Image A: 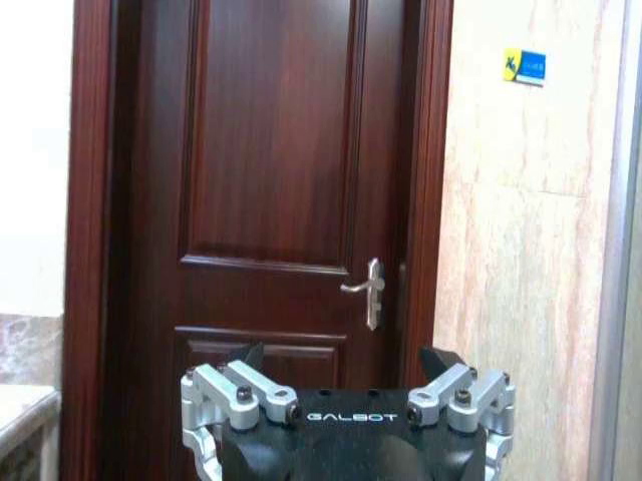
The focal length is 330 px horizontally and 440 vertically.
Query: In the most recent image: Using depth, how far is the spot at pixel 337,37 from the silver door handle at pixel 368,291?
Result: 51.6 centimeters
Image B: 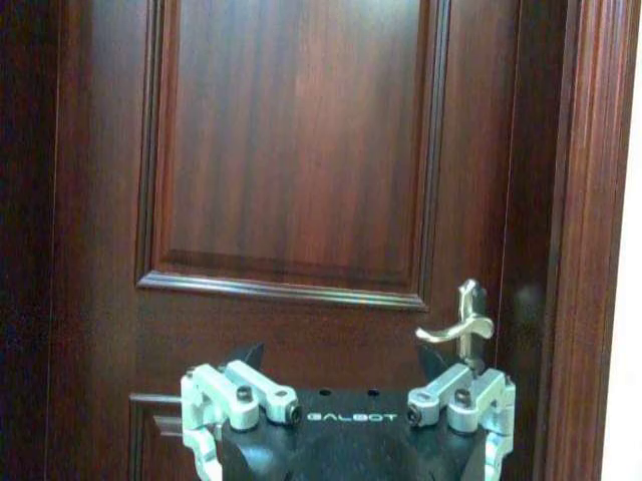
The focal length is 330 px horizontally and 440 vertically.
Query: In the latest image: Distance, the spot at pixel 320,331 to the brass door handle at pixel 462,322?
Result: 21.1 centimeters
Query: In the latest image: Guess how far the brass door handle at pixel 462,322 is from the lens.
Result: 47.8 centimeters
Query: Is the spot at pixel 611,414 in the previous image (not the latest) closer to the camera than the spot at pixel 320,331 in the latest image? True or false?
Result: false
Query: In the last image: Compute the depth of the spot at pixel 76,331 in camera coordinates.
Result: 47.2 centimeters
